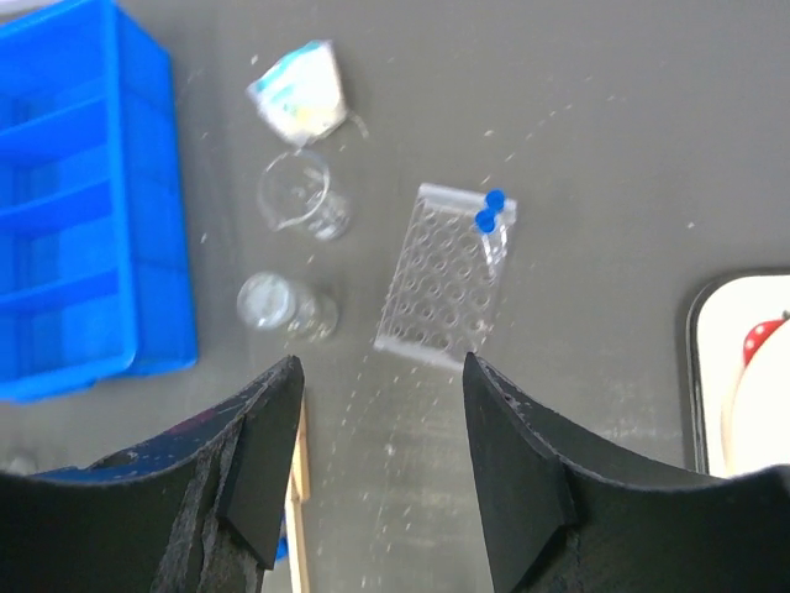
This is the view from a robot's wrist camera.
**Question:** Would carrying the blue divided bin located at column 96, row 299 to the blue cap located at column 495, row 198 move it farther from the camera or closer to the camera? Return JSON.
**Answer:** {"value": "closer"}

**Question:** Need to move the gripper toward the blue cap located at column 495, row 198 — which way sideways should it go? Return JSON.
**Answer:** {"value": "right"}

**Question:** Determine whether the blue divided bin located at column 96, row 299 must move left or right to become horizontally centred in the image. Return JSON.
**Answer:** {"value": "right"}

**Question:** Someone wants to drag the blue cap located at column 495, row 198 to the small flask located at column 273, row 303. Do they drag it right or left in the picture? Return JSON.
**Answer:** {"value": "left"}

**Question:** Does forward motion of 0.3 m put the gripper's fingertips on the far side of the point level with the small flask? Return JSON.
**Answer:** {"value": true}

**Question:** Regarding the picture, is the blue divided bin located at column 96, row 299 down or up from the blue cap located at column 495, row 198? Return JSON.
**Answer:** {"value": "down"}

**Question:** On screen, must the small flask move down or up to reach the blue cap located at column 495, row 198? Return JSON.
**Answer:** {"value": "up"}

